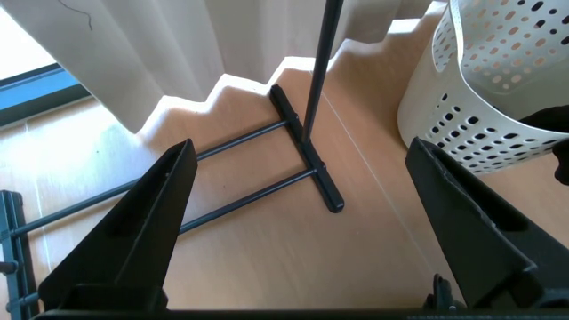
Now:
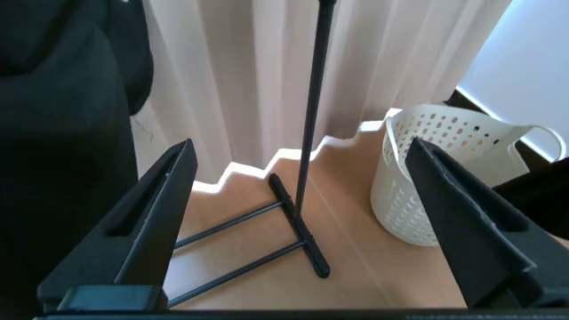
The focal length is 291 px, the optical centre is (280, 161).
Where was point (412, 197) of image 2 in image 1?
[469, 119]
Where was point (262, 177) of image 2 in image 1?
[263, 93]
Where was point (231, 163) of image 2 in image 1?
[224, 75]
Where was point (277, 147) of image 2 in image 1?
[283, 54]
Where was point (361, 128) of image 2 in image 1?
[392, 29]
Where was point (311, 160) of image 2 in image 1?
[327, 71]
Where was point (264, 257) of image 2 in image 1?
[264, 188]
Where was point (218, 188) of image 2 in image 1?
[207, 105]
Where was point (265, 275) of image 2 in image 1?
[265, 208]
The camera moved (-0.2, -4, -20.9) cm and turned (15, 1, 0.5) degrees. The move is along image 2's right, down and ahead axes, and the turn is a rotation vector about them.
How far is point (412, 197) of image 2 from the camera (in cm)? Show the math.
Match in image 1: (469, 119)
Lens distortion: small
Without the rotation = (469, 119) rotated by (-15, -1, -0.5) degrees = (461, 194)
Parallax in x = 461 - 412 = 49 px
Pixels from centre = 461 - 280 = 181 px
Depth = (focal length * move right - pixels from centre * move ahead) / parallax = (291 * (-0.2) - 181 * (-20.9)) / 49 = (-58.2 - (-3782.9)) / 49 = 3724.7 / 49 = 76.0 cm
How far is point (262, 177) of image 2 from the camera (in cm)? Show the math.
Match in image 1: (263, 93)
Lens distortion: small
Without the rotation = (263, 93) rotated by (-15, -1, -0.5) degrees = (258, 171)
Parallax in y = 171 - 177 = -6 px, too small to triangulate
Depth: about 113.1 cm
